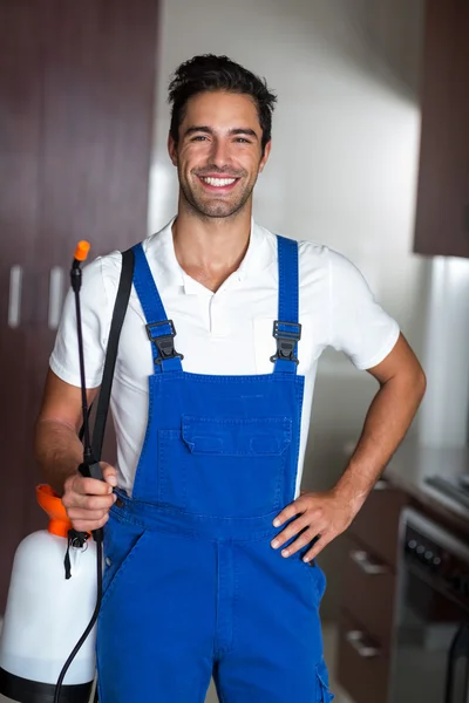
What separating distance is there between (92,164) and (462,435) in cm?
173

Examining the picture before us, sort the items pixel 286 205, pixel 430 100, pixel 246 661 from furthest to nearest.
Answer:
pixel 286 205 > pixel 430 100 > pixel 246 661

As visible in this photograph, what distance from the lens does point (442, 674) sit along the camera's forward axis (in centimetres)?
276

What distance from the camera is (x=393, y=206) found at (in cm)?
393

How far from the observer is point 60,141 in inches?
135

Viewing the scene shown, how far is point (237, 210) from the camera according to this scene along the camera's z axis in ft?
5.94

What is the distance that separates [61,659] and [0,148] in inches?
84.4

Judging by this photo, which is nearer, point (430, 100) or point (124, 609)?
point (124, 609)

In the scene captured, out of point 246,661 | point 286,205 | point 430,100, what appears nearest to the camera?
point 246,661

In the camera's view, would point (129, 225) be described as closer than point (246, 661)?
No

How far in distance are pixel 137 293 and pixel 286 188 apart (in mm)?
2182

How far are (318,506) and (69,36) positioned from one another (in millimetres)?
2224

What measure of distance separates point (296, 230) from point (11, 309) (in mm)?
1095

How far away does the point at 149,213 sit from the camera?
3.61 metres

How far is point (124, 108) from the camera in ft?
11.4

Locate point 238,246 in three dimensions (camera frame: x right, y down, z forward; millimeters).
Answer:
(7, -187, 1850)

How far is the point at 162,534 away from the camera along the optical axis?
65.6 inches

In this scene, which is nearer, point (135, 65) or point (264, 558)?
point (264, 558)

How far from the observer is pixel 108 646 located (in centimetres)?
166

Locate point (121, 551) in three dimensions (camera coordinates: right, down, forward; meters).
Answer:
(-0.18, 0.33, 1.69)

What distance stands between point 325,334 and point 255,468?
28 centimetres

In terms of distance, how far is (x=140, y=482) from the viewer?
5.54 ft

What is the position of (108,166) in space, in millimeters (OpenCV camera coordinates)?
(-424, -622, 3488)
